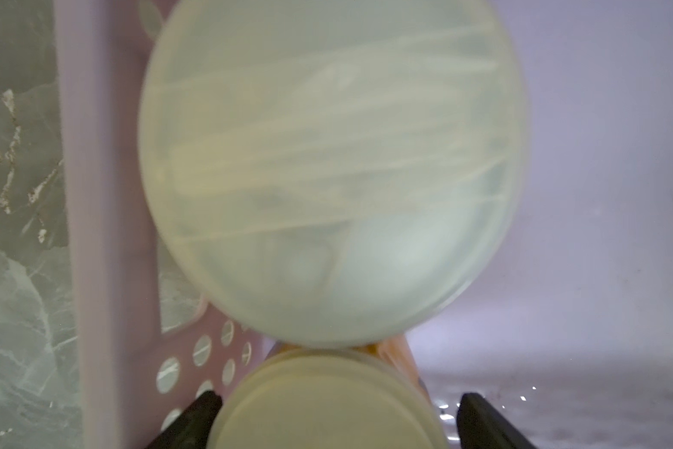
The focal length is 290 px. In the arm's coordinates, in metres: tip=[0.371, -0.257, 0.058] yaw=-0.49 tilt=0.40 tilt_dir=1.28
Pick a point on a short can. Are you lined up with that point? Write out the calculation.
Short can: at (328, 442)
Spot straight below the gripper: (335, 408)
Gap right in the image ≈ 0.000 m
Gap up in the image ≈ 0.009 m (measured in the arm's xy plane; from this camera angle, the point appears below the landing spot)
Image right, in the arm's axes = (cos(yaw), sin(yaw)) = (cos(-0.49), sin(-0.49)) = (0.882, -0.471)
Image up, in the arm's axes = (-sin(yaw), cos(yaw)) = (0.471, 0.882)
Move = gap right × image right + gap up × image up = 0.000 × (0.882, -0.471) + 0.009 × (0.471, 0.882) = (0.004, 0.008) m
New position = tip + move = (0.371, -0.257) + (0.004, 0.008) = (0.375, -0.249) m
Distance to move = √(0.004² + 0.008²) = 0.009 m
Lined up (within 0.02 m)? 0.009 < 0.02, so yes
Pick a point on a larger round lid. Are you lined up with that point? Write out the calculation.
Larger round lid: at (331, 169)
Spot straight below the gripper: (335, 408)
Gap right in the image ≈ 0.002 m
Gap up in the image ≈ 0.067 m
Image right, in the arm's axes = (cos(yaw), sin(yaw)) = (cos(-0.49), sin(-0.49)) = (0.882, -0.471)
Image up, in the arm's axes = (-sin(yaw), cos(yaw)) = (0.471, 0.882)
Move = gap right × image right + gap up × image up = 0.002 × (0.882, -0.471) + 0.067 × (0.471, 0.882) = (0.033, 0.058) m
New position = tip + move = (0.371, -0.257) + (0.033, 0.058) = (0.404, -0.199) m
Distance to move = √(0.033² + 0.058²) = 0.067 m
Lined up (within 0.02 m)? 0.067 ≥ 0.02, so no
